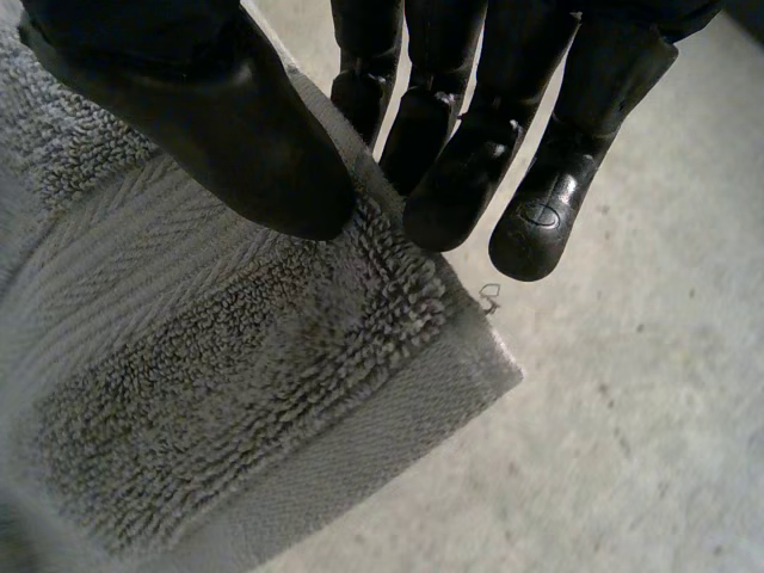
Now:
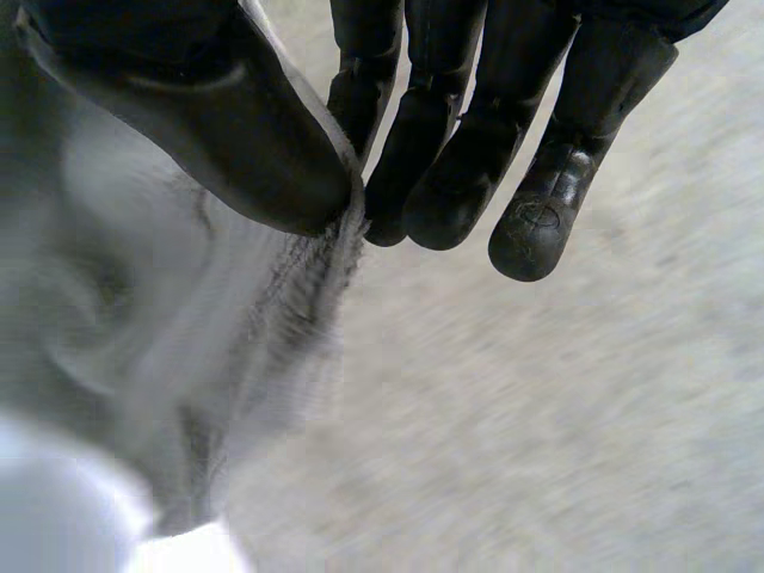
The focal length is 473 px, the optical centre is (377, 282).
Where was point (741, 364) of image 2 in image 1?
[505, 528]
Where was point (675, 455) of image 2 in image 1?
out of view
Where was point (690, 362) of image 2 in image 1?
[465, 531]
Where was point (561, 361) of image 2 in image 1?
[353, 544]
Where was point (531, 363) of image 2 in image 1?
[325, 550]
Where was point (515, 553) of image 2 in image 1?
out of view
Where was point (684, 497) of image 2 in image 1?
out of view
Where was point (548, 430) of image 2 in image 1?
out of view
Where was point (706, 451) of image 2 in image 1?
out of view
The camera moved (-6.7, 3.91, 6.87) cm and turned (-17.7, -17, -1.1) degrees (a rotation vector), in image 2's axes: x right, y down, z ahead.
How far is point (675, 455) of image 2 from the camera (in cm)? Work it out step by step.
In image 1: out of view, so can't triangulate
Depth by eye ≈ 50.5 cm
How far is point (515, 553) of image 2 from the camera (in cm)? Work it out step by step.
In image 1: out of view, so can't triangulate
Depth by eye ≈ 51.6 cm
